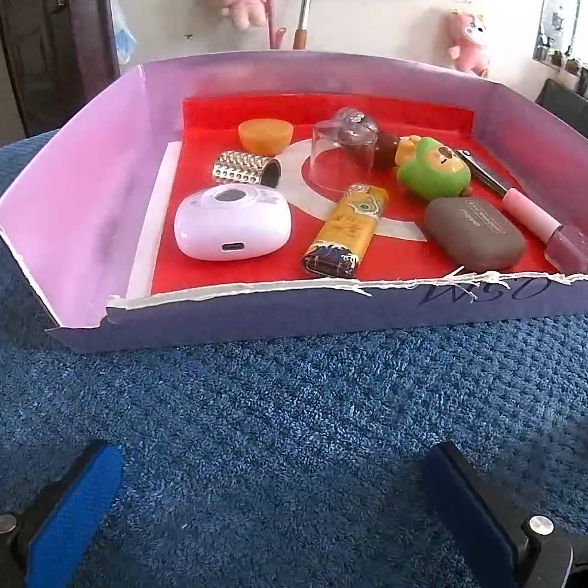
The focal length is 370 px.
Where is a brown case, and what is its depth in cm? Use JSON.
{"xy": [473, 232], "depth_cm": 15.4}
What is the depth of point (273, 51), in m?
0.214
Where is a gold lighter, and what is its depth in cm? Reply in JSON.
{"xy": [348, 229], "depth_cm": 15.7}
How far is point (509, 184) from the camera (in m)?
0.209
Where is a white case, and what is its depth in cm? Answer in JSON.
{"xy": [232, 220], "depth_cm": 14.3}
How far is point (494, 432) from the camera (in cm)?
11.3
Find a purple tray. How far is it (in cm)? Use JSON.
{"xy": [75, 210], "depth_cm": 13.3}
